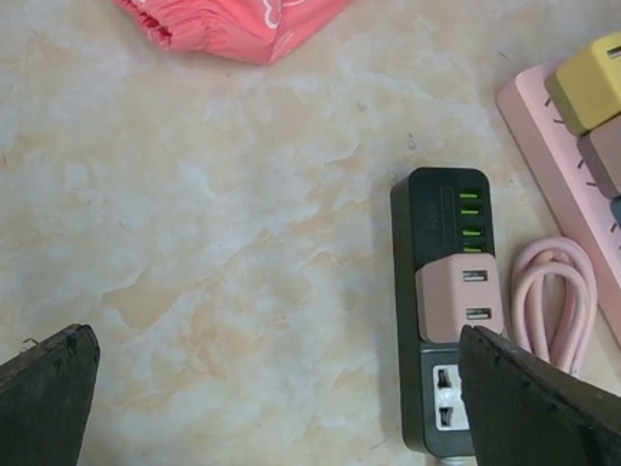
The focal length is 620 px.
If a pointer landed on the yellow charger at <603, 82> when it was meant for the black power strip at <442, 218>, which direction would correct it, right or left?
[a] left
[b] right
a

Would pulling the black power strip at <442, 218> to the left bring it closer to the centre of the photo?
[a] yes
[b] no
a

